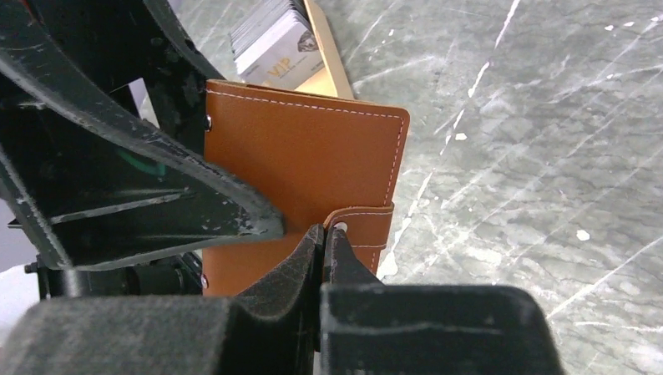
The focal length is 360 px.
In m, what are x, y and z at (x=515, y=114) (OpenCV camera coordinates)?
(0.141, -0.056, 0.272)

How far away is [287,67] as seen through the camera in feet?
1.239

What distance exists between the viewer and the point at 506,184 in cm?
26.8

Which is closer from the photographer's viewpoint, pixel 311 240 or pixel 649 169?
pixel 311 240

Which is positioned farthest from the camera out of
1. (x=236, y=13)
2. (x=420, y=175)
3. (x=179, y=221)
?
(x=236, y=13)

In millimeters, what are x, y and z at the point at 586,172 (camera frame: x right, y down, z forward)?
(174, -10, 240)

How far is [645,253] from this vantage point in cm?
21.6

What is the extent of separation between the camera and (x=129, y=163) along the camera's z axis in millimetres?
128

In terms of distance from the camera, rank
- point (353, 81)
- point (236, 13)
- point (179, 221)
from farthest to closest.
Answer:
point (236, 13), point (353, 81), point (179, 221)

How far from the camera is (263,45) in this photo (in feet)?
1.189

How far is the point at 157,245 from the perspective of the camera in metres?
0.142

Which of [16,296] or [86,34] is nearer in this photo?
[86,34]

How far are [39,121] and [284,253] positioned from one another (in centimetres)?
9.8

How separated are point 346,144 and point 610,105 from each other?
211 millimetres

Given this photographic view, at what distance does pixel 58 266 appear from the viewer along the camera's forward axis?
0.441ft

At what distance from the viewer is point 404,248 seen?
12.10 inches

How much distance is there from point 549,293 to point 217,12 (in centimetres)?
52.7

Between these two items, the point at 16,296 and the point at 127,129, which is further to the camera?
the point at 16,296

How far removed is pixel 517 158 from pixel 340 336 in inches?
10.84

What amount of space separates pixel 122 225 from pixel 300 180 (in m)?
0.071

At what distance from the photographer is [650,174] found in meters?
0.221

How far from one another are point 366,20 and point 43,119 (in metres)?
0.314

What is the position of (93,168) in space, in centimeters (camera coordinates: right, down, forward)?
(-8.4, -0.7, 13.0)
